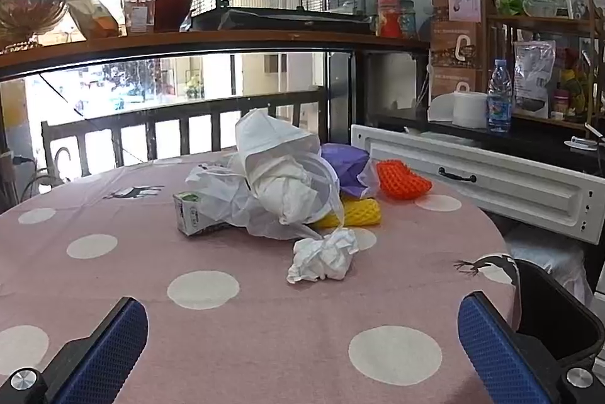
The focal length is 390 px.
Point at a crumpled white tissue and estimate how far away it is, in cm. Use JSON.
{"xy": [324, 257], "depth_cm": 36.5}
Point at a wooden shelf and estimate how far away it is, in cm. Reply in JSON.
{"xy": [176, 46], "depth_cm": 83.3}
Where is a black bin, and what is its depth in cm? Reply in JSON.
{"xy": [560, 320], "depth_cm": 56.5}
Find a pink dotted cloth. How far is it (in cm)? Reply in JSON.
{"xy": [201, 396], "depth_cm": 22.8}
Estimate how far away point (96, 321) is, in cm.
29.6
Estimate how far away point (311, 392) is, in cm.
23.4
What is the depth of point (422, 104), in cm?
142.9
